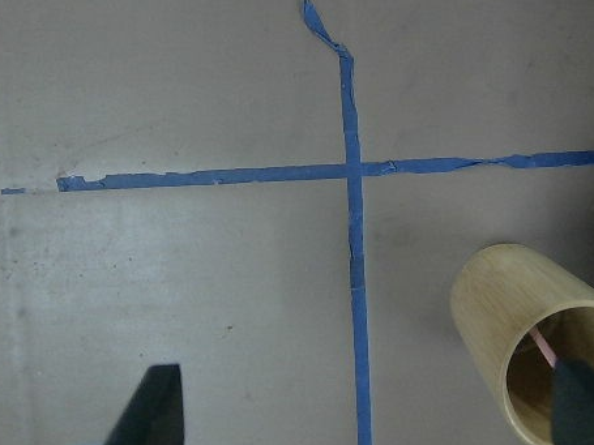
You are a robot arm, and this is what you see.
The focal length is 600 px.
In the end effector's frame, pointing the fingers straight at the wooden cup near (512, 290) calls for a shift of 9.6 cm right and 3.3 cm down.
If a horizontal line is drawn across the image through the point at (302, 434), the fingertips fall above it.
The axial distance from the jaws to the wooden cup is 17.7 cm.
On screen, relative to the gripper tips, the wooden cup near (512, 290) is higher.
